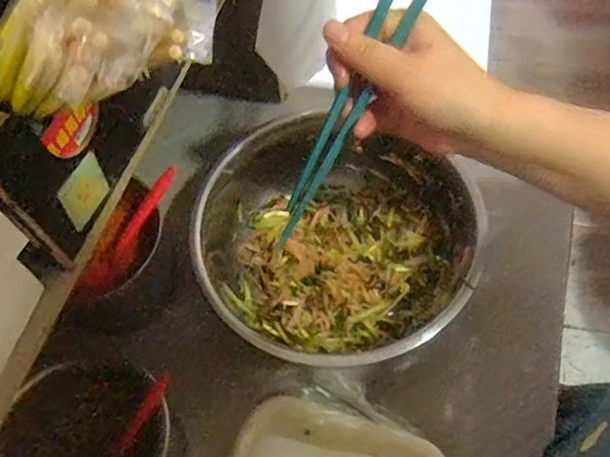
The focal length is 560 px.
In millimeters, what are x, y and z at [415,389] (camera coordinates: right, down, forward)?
(89, 129, 442)

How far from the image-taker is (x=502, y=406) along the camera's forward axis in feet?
1.41

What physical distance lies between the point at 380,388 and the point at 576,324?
109.9cm

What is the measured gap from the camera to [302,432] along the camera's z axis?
1.385 ft

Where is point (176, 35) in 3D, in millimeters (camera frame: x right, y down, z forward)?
(-40, -61, 179)

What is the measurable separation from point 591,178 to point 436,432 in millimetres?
222

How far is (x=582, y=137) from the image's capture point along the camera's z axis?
12.80 inches

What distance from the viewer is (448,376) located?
17.49 inches

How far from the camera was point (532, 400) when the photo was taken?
428 mm

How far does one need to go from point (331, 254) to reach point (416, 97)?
0.19 meters

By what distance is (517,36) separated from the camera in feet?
6.03

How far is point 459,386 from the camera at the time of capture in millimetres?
440

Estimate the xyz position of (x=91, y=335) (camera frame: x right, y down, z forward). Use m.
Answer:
(-0.165, 0.083, 0.442)

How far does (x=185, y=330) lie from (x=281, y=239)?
0.506ft

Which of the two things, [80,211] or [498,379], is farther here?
[498,379]

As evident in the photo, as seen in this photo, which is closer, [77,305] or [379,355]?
[379,355]

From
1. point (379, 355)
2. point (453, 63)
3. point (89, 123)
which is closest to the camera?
point (89, 123)

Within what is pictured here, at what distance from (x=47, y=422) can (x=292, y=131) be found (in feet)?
0.98

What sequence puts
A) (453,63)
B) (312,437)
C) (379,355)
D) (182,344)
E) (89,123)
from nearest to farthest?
(89,123), (453,63), (379,355), (312,437), (182,344)

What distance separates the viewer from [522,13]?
178.2 cm

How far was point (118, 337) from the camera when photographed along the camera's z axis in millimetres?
449

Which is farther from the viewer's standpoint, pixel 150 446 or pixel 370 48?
pixel 150 446

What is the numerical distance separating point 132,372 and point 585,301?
1.20 metres
